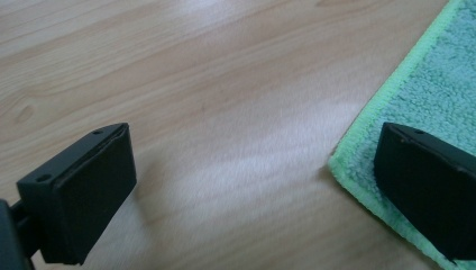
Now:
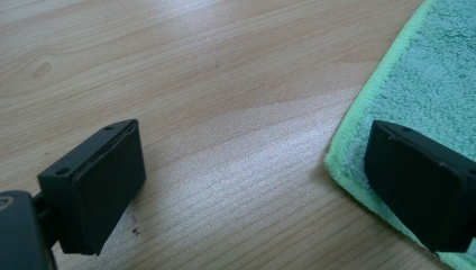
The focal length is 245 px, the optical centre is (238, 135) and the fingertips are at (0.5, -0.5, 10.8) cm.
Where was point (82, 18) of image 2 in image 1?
[66, 54]
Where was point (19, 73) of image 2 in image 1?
[2, 118]
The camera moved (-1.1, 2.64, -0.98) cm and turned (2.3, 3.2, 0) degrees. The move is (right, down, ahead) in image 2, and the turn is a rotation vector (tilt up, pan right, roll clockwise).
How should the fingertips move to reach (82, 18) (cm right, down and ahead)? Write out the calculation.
In image 1: (66, 54)
Lens distortion: small
Corrected for the turn = (66, 54) rotated by (-2.3, -3.2, 0) degrees = (47, 62)
Shift in y = 62 − 18 = 44 px
Pixels from centre = 62 − 135 = -73 px
Depth = (focal length × move down − pixels from centre × move ahead) ÷ shift = (245 × 2.64 − (-73) × (-0.98)) ÷ 44 = (646.8 − 71.54) ÷ 44 = 575.26 ÷ 44 = 13.1 cm
Right of the camera = (x − centre x) × depth ÷ focal length = (82 − 238) × 13.1 ÷ 245 = -8.3 cm
Down from the camera = (y − centre y) × depth ÷ focal length = (18 − 135) × 13.1 ÷ 245 = -6.3 cm
From the fingertips = (right, down, depth) − fingertips = (-8.3, -6.3, 13.1) − (0.5, -0.5, 10.8) = (-8.8, -5.8, 2.3) cm
Between the fingers? no
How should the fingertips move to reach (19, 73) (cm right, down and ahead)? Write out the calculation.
In image 1: (2, 118)
Lens distortion: small
Corrected for the turn = (2, 118) rotated by (-2.3, -3.2, 0) degrees = (-25, 127)
Shift in y = 127 − 73 = 54 px
Pixels from centre = 127 − 135 = -8 px
Depth = (focal length × move down − pixels from centre × move ahead) ÷ shift = (245 × 2.64 − (-8) × (-0.98)) ÷ 54 = (646.8 − 7.84) ÷ 54 = 638.96 ÷ 54 = 11.8 cm
Right of the camera ≈ -10.7 cm
Down from the camera ≈ -3.0 cm
From the fingertips = (right, down, depth) − fingertips = (-10.7, -3.0, 11.8) − (0.5, -0.5, 10.8) = (-11.2, -2.5, 1.0) cm
Between the fingers? no
